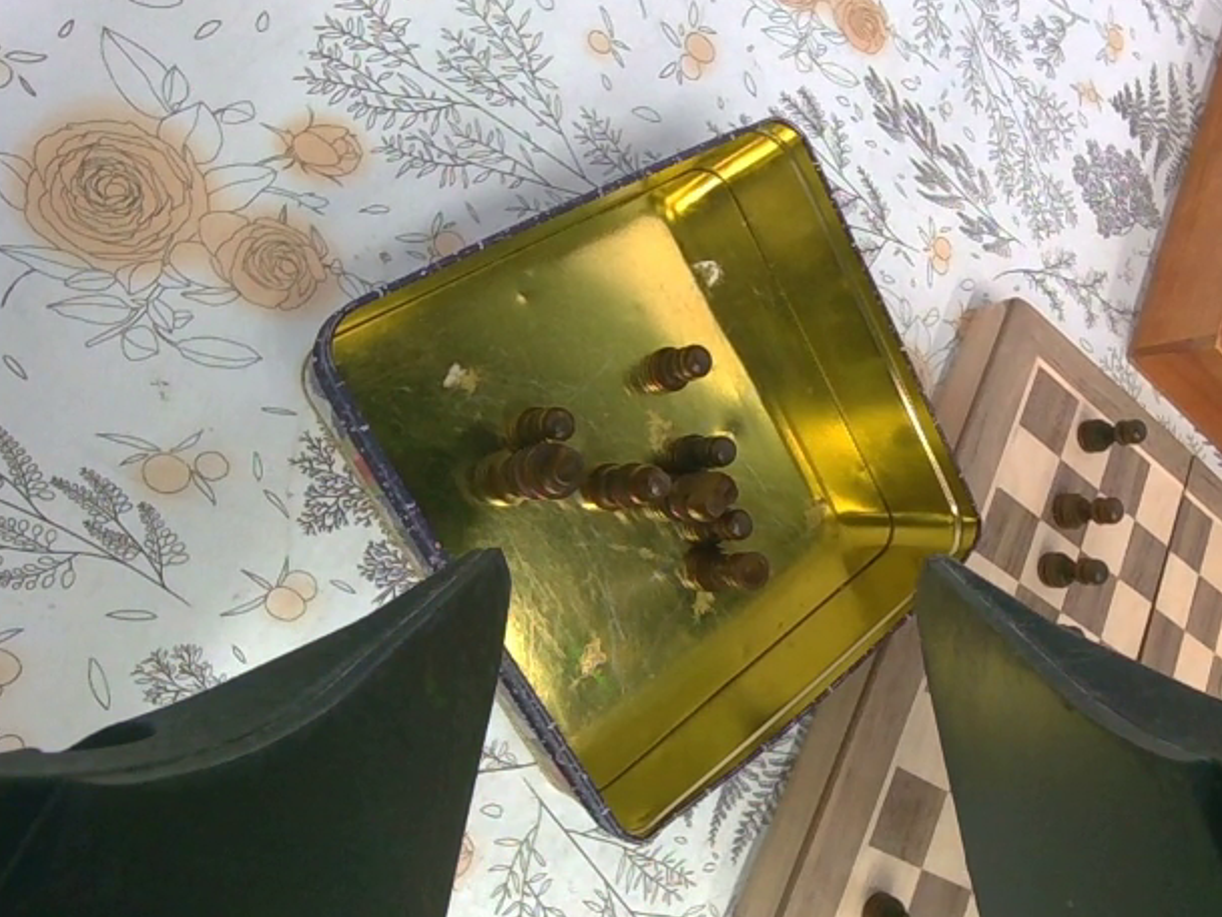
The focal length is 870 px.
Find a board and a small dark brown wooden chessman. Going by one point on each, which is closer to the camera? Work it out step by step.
Board: at (863, 835), depth: about 31.8 cm
Small dark brown wooden chessman: at (1098, 434), depth: about 38.6 cm
Comparison: 31.8 < 38.6
Answer: board
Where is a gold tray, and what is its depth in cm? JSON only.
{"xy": [663, 675], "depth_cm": 29.9}
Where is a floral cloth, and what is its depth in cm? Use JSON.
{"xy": [189, 151], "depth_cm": 24.1}
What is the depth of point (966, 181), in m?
0.397
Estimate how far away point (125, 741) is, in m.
0.071
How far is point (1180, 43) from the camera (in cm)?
49.8
